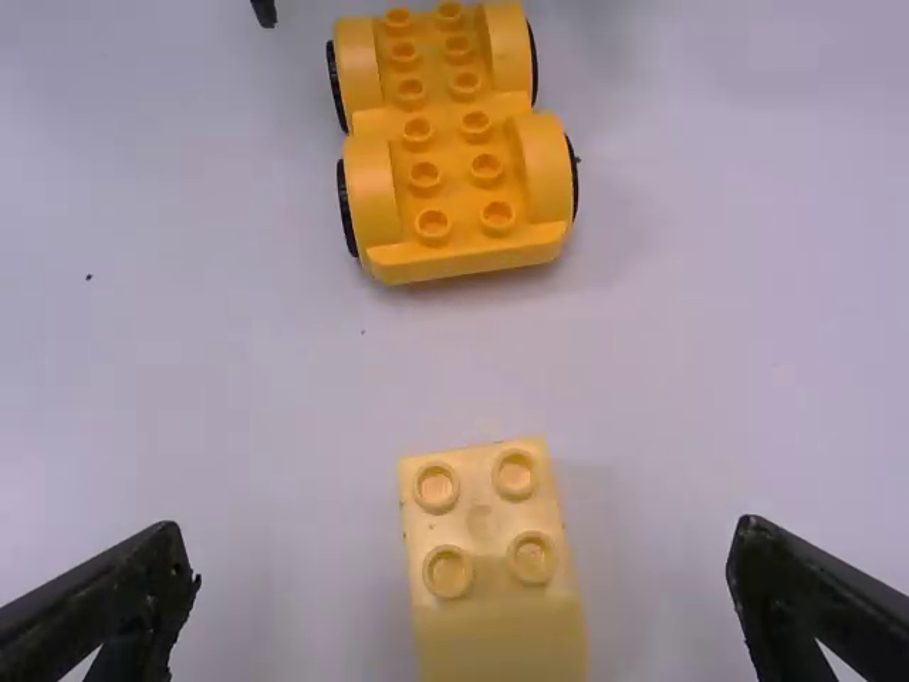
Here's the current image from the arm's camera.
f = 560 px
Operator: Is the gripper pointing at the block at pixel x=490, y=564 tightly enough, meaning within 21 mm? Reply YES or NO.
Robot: YES.
